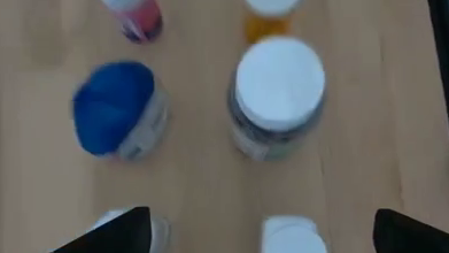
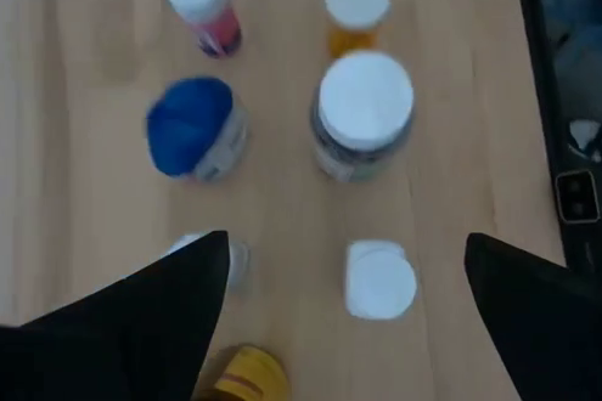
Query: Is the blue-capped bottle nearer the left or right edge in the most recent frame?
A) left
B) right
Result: A
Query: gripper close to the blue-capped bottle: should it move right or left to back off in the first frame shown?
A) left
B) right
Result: B
